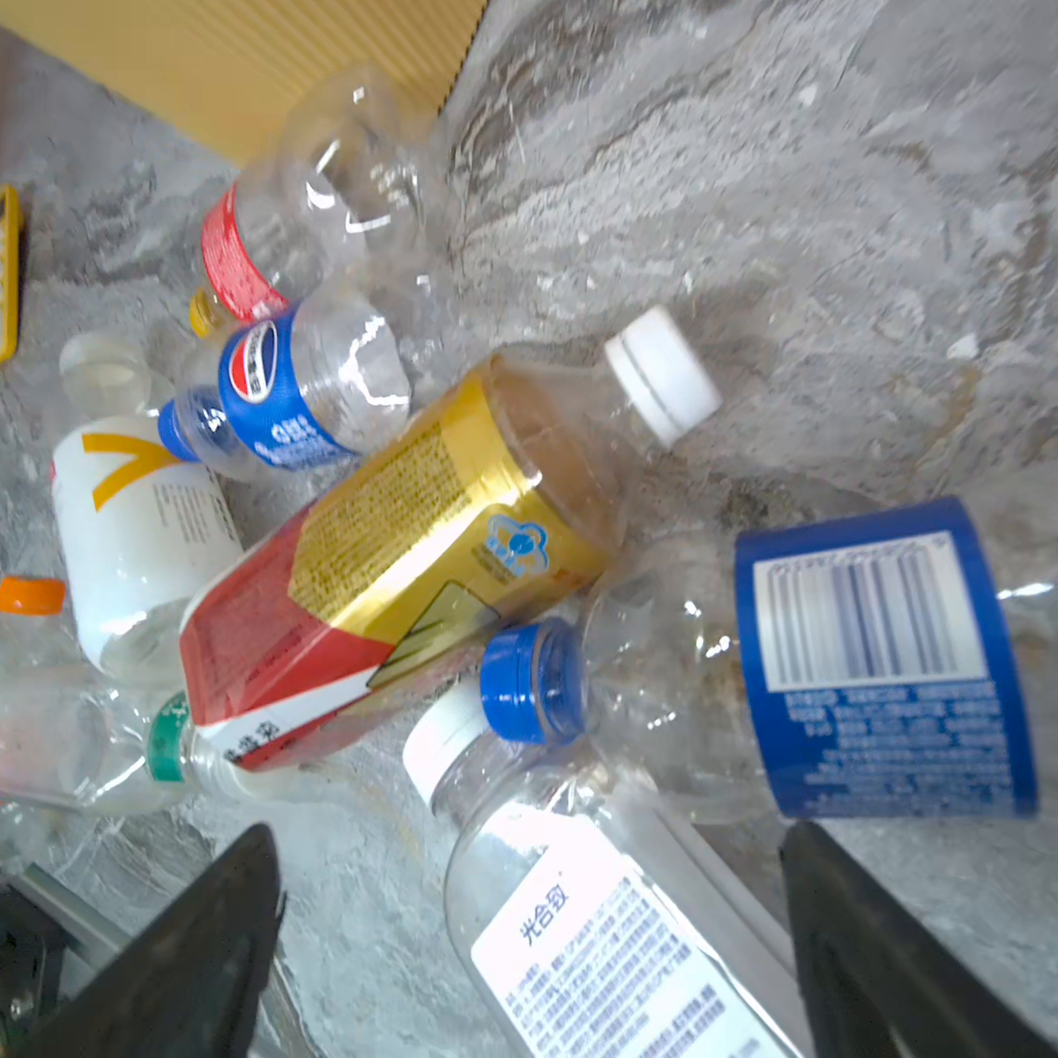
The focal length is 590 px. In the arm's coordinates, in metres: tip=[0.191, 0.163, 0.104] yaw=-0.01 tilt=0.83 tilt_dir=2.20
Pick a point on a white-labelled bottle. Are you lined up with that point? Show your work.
White-labelled bottle: at (575, 924)
Where the gripper would land if it went straight down: (693, 751)
Error right in the picture ≈ -0.031 m
Error up in the picture ≈ -0.044 m
Picture right, in the arm's axes = (cos(yaw), sin(yaw)) = (cos(-0.01), sin(-0.01)) = (1.000, -0.010)
Picture up, in the arm's axes = (-sin(yaw), cos(yaw)) = (0.010, 1.000)
Move = error right × picture right + error up × picture up = -0.031 × (1.000, -0.010) + (-0.044) × (0.010, 1.000) = (-0.031, -0.044) m
New position = tip + move = (0.191, 0.163) + (-0.031, -0.044) = (0.160, 0.119) m
Distance to move = √((-0.031)² + (-0.044)²) = 0.054 m
Lined up (within 0.02 m)? 0.054 ≥ 0.02, so no
